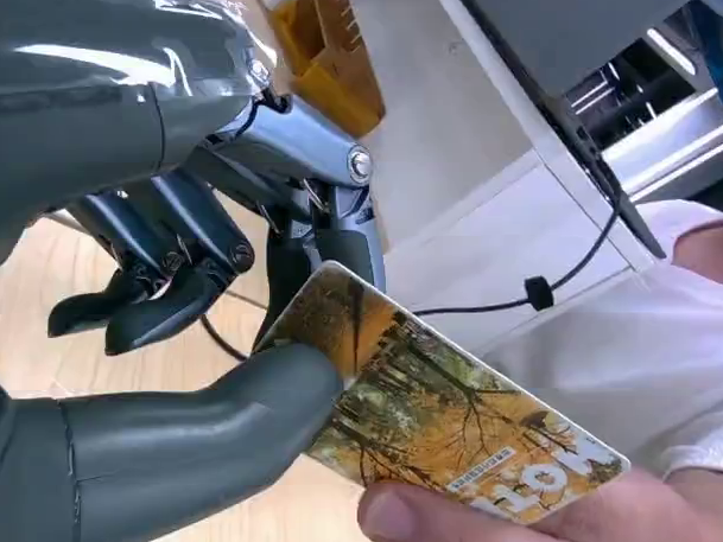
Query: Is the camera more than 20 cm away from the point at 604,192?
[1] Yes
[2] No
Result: [1]
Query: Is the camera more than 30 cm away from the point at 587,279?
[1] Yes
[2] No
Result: [1]
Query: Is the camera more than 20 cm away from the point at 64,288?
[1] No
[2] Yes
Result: [2]
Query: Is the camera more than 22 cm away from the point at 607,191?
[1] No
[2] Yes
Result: [2]
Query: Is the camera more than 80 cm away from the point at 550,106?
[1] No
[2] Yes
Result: [1]
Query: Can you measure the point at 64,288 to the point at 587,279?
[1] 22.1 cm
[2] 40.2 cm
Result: [2]
